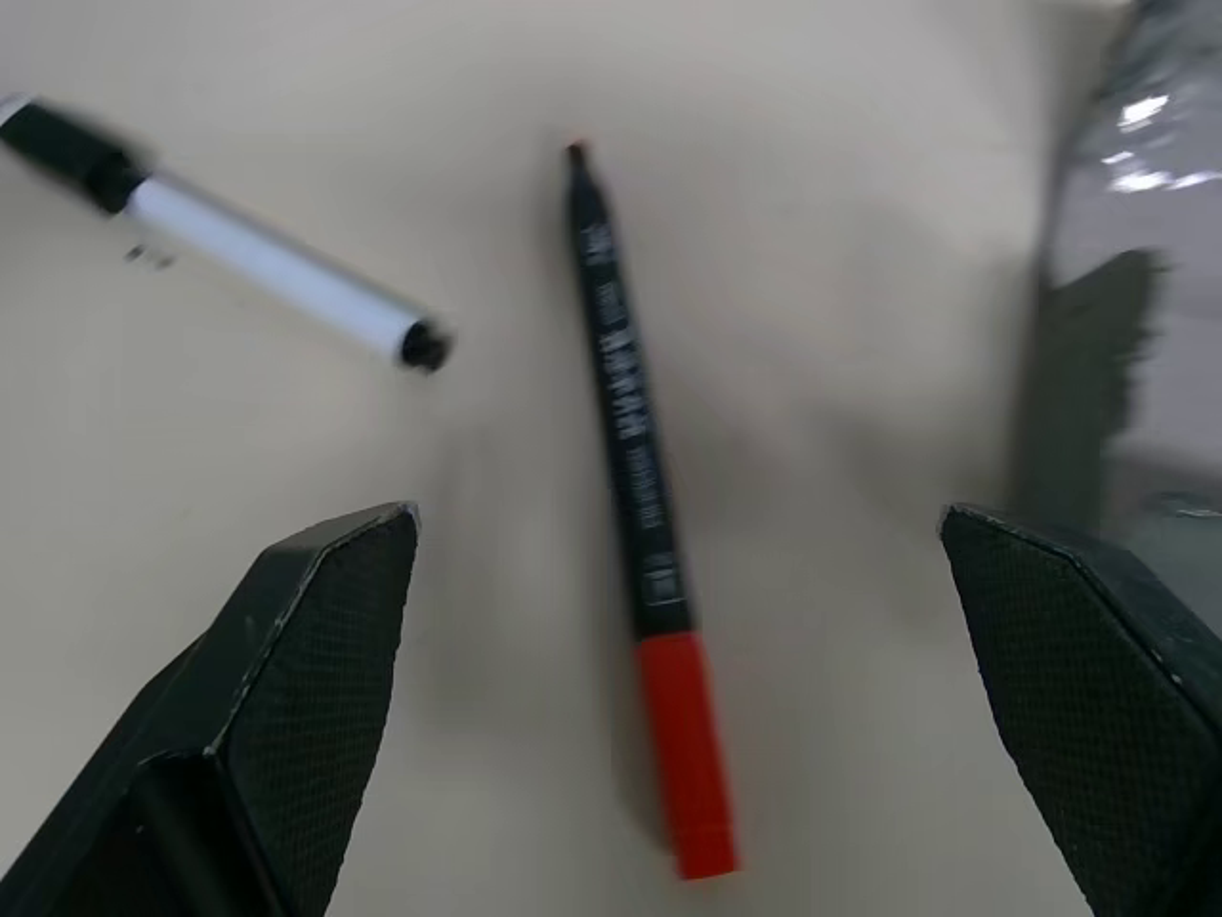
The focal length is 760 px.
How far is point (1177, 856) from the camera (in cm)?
6.0
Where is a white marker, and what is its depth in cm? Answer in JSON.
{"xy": [268, 268], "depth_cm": 14.7}
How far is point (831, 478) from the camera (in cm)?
13.3
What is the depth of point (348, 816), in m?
0.07
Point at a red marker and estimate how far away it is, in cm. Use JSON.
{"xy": [631, 480], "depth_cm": 12.6}
